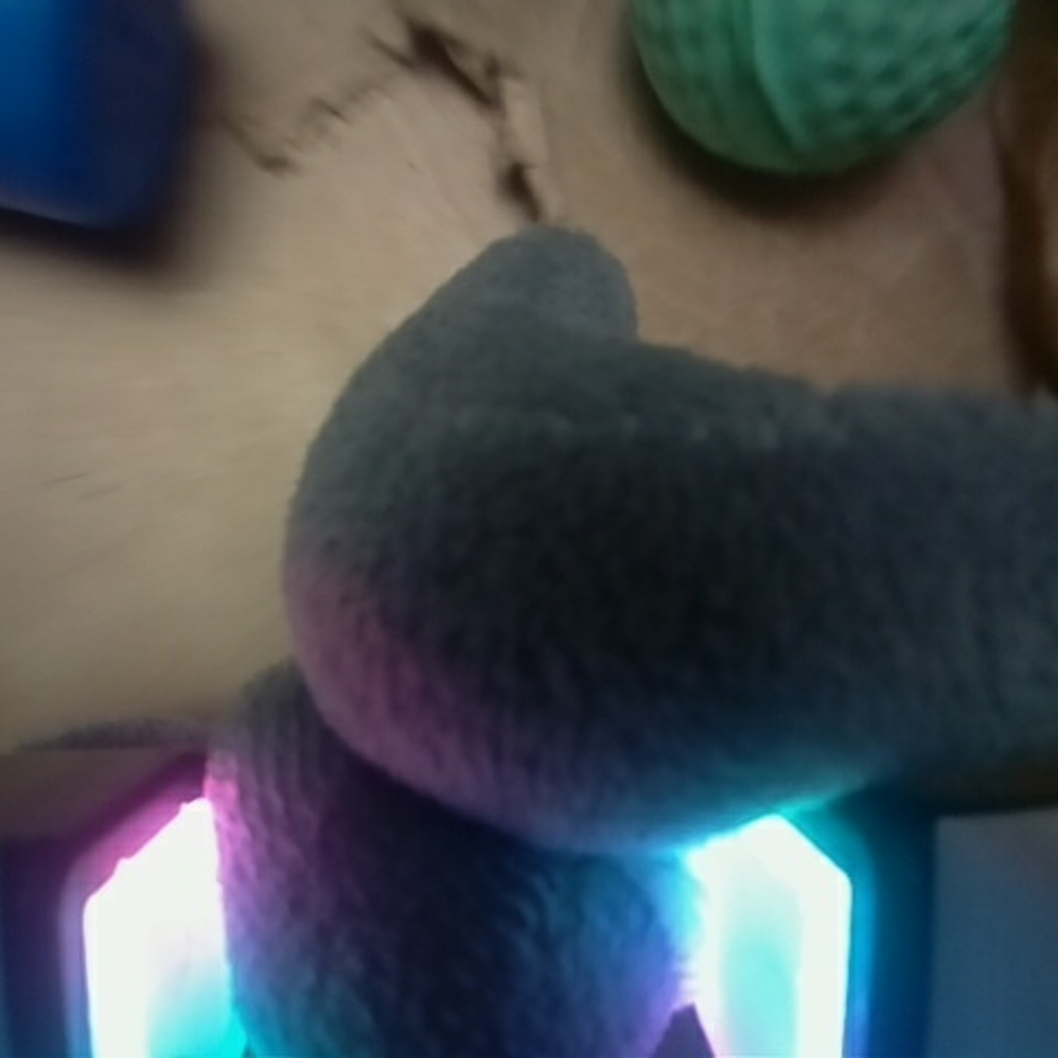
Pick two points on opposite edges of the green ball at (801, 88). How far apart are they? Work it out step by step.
Real size ≈ 3.2 cm
Edges: (653, 88), (975, 88)
Size in pixels = 975 − 653 = 322 px
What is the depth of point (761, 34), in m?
0.063
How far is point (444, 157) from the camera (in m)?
0.086
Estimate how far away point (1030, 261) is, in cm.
8.8
